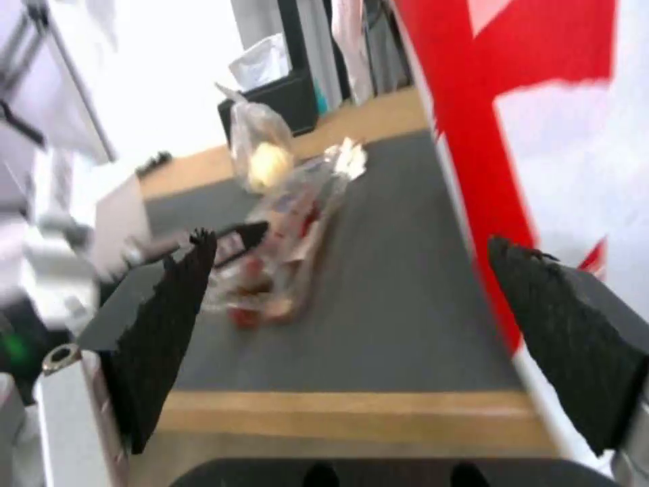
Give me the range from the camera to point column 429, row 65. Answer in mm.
169mm
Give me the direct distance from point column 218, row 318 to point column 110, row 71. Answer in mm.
900mm
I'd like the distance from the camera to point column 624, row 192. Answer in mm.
113mm
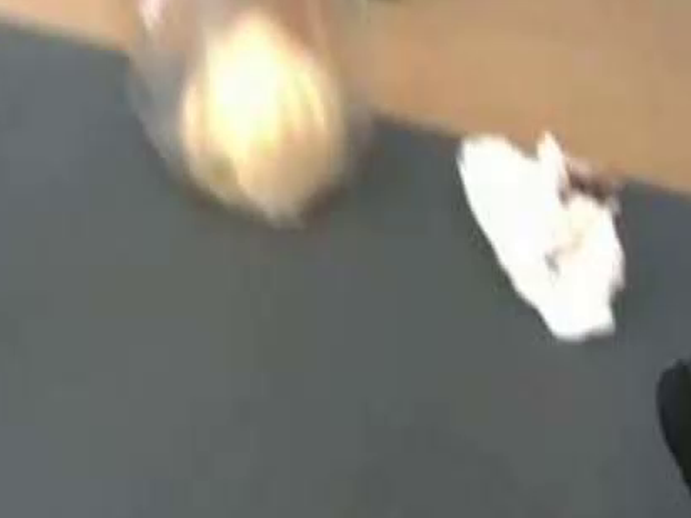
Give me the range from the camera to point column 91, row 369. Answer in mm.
280mm
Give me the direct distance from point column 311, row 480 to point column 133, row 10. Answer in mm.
326mm
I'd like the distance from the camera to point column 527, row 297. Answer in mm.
337mm
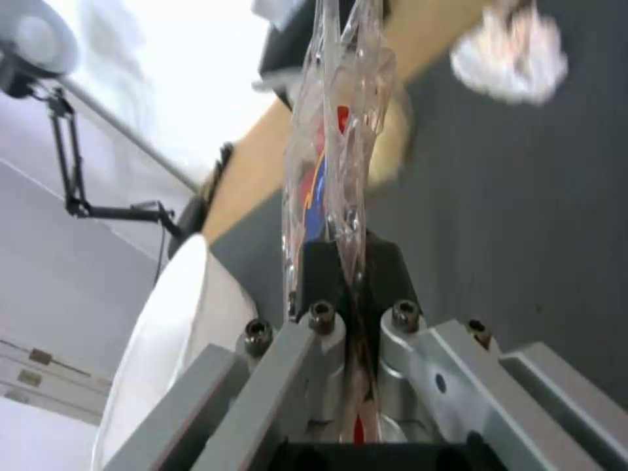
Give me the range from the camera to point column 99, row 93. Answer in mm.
823mm
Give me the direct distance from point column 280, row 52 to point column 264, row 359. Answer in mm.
472mm
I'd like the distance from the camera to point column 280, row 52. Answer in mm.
484mm
